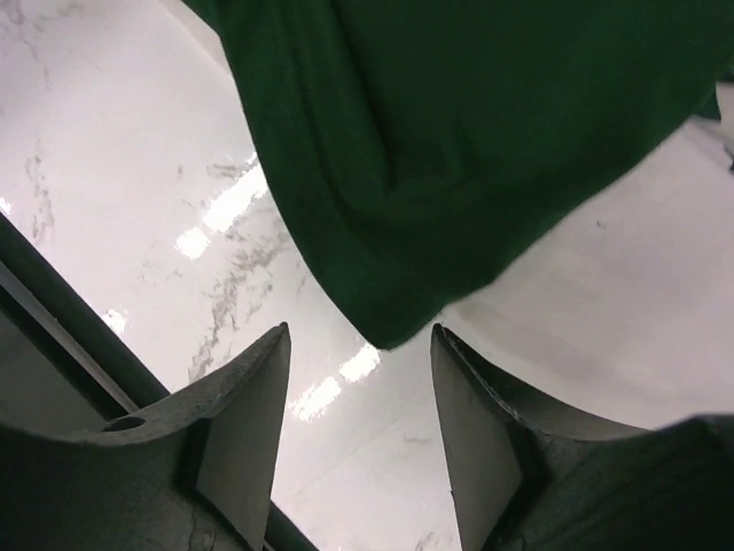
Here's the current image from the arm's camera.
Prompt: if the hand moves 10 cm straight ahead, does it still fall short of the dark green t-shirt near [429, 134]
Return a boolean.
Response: False

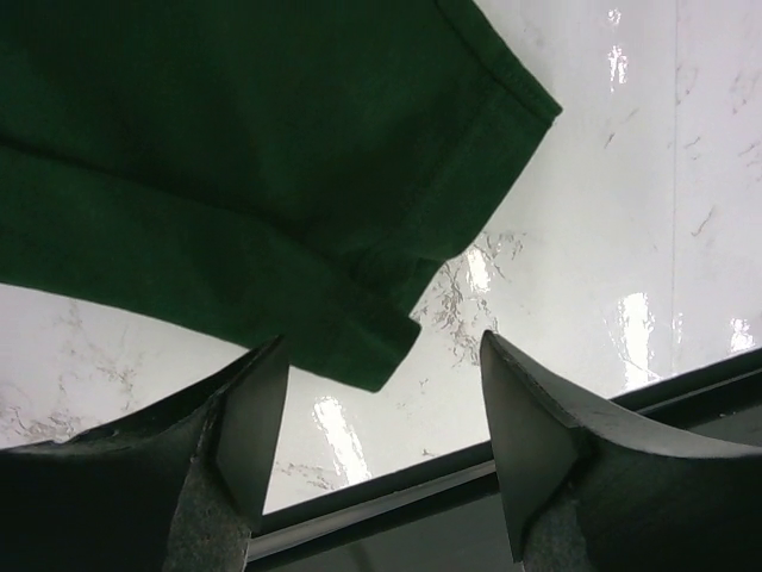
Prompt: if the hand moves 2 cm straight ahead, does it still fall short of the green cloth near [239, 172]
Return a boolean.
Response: True

